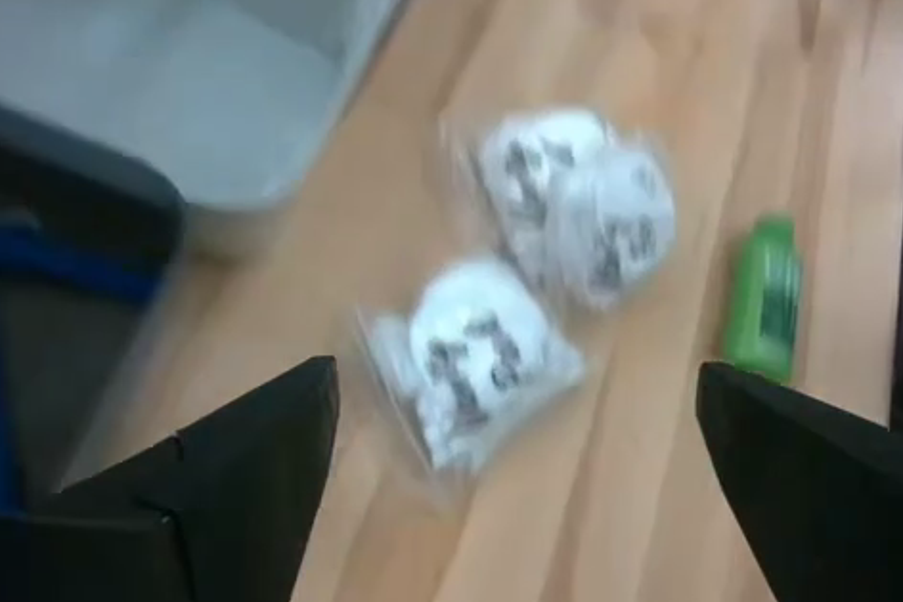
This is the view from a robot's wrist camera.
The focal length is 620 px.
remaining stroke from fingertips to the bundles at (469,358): 13.8 centimetres.
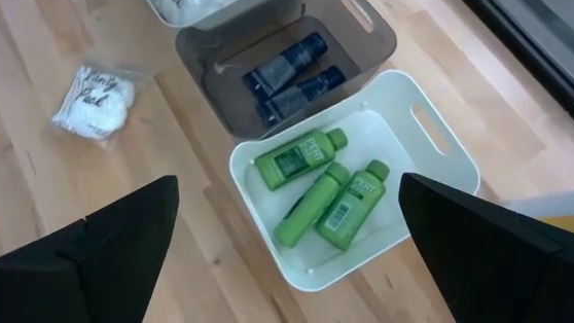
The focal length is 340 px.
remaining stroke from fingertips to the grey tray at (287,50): 30.9 centimetres.
